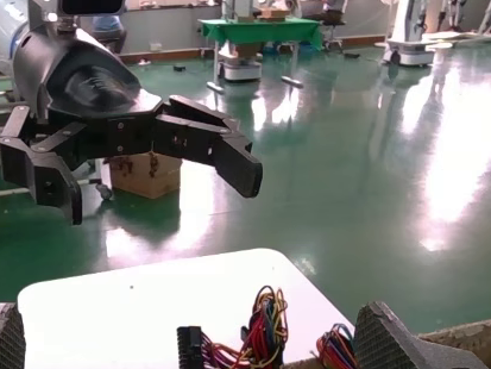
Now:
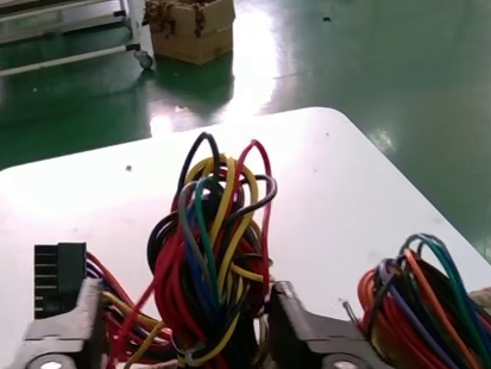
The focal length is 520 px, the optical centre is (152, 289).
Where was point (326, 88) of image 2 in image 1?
[257, 224]
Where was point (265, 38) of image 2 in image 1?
[206, 181]
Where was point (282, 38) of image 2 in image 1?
[219, 182]
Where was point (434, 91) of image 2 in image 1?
[344, 231]
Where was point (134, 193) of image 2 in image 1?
[139, 305]
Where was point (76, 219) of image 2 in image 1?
[97, 322]
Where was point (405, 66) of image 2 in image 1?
[320, 210]
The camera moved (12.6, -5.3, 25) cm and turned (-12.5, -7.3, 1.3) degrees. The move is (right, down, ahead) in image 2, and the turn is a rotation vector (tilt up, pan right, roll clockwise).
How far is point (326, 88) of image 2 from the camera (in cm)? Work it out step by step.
Match in image 1: (257, 224)
Lens distortion: small
Without the rotation = (257, 224) rotated by (12.5, 7.3, -1.3) degrees = (333, 95)
Parallax in x = 333 - 326 = 7 px, too small to triangulate
Depth ≈ 236.9 cm
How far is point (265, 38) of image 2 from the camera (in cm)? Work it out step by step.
Match in image 1: (206, 181)
Lens distortion: small
Without the rotation = (206, 181) rotated by (12.5, 7.3, -1.3) degrees = (277, 49)
Parallax in x = 277 - 265 = 12 px
Pixels from centre = 277 - 152 = 125 px
Depth = (focal length * move right - pixels from centre * move ahead) / parallax = (520 * 12.6 - 125 * 25) / 12 = (6552 - 3125) / 12 = 3427 / 12 = 285.6 cm
